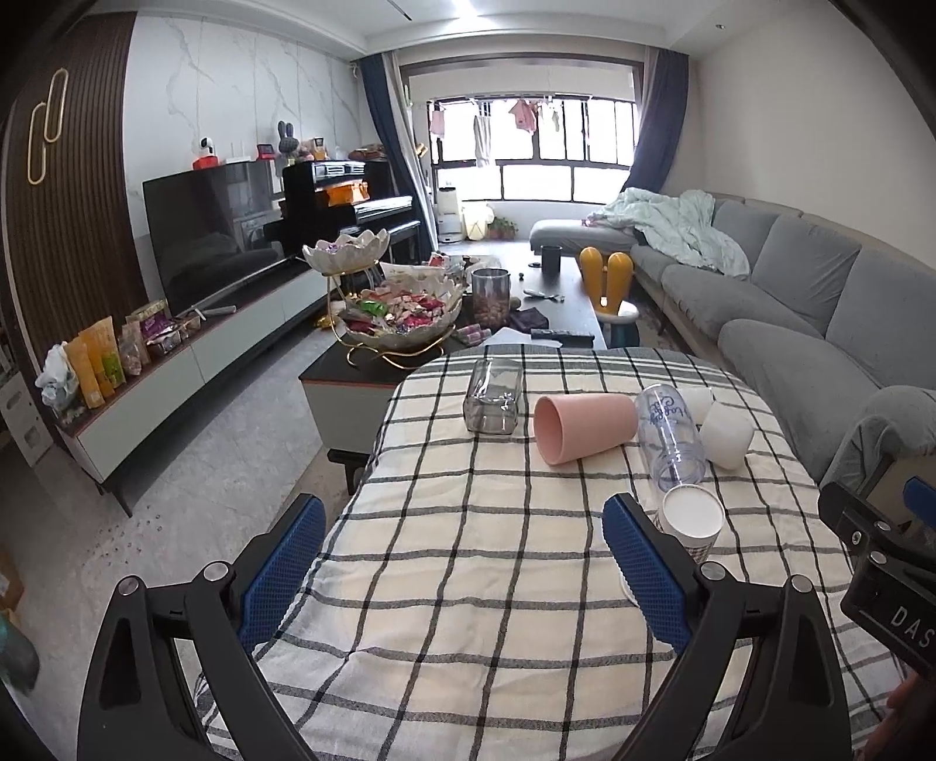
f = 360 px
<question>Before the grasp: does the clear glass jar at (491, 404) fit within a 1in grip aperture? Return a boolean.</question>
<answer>false</answer>
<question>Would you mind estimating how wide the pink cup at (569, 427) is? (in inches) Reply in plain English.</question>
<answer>Looks like 2.6in.</answer>
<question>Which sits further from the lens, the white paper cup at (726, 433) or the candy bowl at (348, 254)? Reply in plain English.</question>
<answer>My answer is the candy bowl.</answer>
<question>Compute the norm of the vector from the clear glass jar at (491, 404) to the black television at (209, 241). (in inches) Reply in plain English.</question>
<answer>Roughly 75.1in.</answer>
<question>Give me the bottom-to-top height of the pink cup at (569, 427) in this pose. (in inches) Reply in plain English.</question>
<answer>I'd say 2.8in.</answer>
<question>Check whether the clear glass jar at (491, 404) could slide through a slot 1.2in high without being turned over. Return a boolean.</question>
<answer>false</answer>
